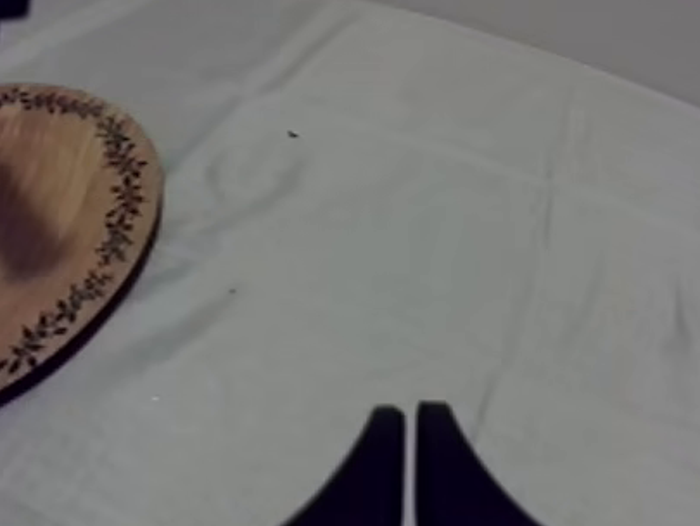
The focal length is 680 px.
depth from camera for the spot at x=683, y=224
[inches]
16.7

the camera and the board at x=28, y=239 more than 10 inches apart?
Yes.

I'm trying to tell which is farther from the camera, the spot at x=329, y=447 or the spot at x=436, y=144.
spot at x=436, y=144

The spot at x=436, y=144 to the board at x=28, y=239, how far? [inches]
10.5

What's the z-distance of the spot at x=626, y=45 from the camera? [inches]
21.2

